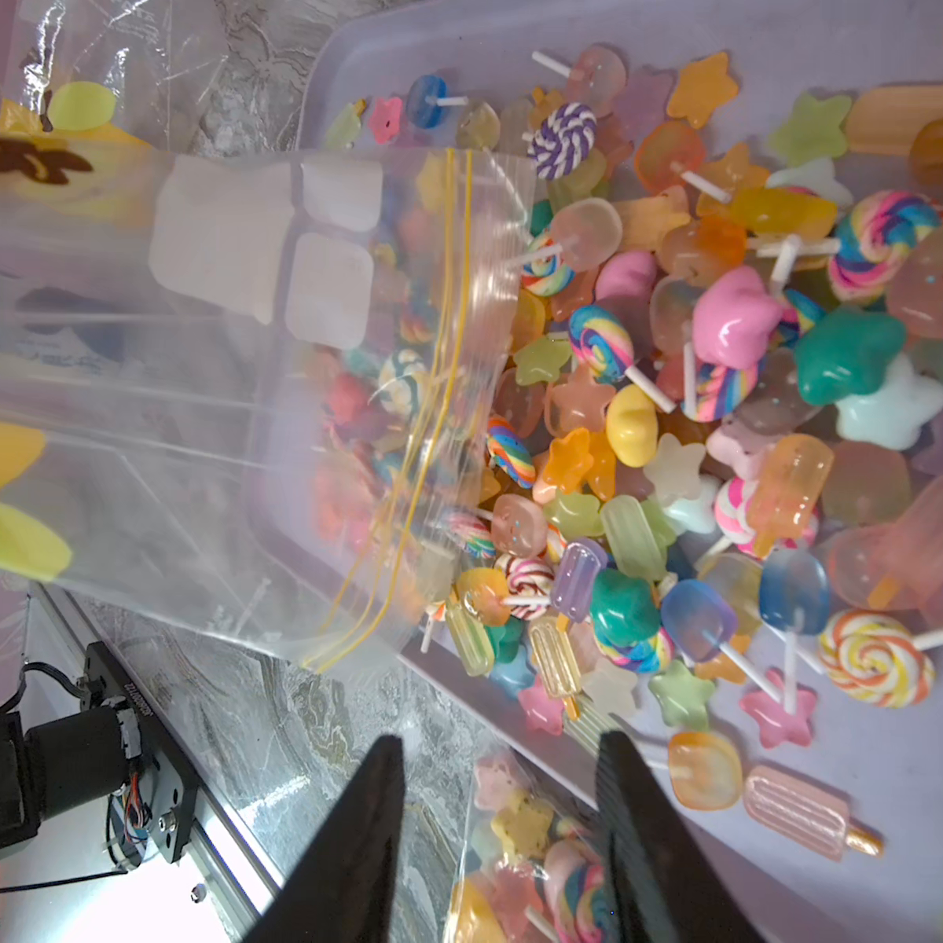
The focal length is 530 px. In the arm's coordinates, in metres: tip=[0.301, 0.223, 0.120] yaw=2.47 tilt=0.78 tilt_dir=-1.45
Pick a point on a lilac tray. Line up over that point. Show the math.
Lilac tray: pixel (856, 898)
Where the gripper would land: (665, 642)
Error right in the picture ~ 0.051 m
Error up in the picture ~ -0.063 m
Picture right, in the arm's axes = (cos(yaw), sin(yaw)) = (cos(2.47), sin(2.47)) = (-0.783, 0.622)
Picture up, in the arm's axes = (-sin(yaw), cos(yaw)) = (-0.622, -0.783)
Move = error right * picture right + error up * picture up = 0.051 * (-0.783, 0.622) + (-0.063) * (-0.622, -0.783) = (-0.001, 0.081) m
Goal = tip + move = (0.301, 0.223) + (-0.001, 0.081) = (0.300, 0.304) m
Length of the move = sqrt((-0.001)**2 + 0.081**2) = 0.081 m
Lined up to begin with (within 0.02 m)? 0.081 >= 0.02, so no
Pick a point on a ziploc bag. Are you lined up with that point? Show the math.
Ziploc bag: pixel (112, 67)
Where the gripper would land: (665, 642)
Error right in the picture ~ -0.315 m
Error up in the picture ~ 0.286 m
Picture right, in the arm's axes = (cos(yaw), sin(yaw)) = (cos(2.47), sin(2.47)) = (-0.783, 0.622)
Picture up, in the arm's axes = (-sin(yaw), cos(yaw)) = (-0.622, -0.783)
Move = error right * picture right + error up * picture up = -0.315 * (-0.783, 0.622) + 0.286 * (-0.622, -0.783) = (0.069, -0.420) m
Goal = tip + move = (0.301, 0.223) + (0.069, -0.420) = (0.370, -0.197) m
Length of the move = sqrt(0.069**2 + (-0.420)**2) = 0.426 m
Lined up (within 0.02 m)? 0.426 >= 0.02, so no
